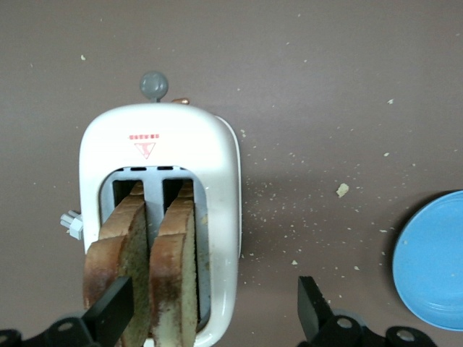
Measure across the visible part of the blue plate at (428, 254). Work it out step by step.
Real size ≈ 16.8 cm
Opposite edges: (427, 204), (427, 322)
Apparent size = 322 − 204 = 118 px
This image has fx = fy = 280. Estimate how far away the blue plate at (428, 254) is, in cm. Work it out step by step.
Distance = focal length × real size / apparent size = 280 × 16.8 / 118 = 39.9 cm
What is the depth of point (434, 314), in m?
0.395
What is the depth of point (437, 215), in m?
0.381
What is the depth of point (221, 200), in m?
0.230
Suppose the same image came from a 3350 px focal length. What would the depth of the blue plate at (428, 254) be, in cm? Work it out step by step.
Distance = focal length × real size / apparent size = 3350 × 16.8 / 118 = 476.9 cm
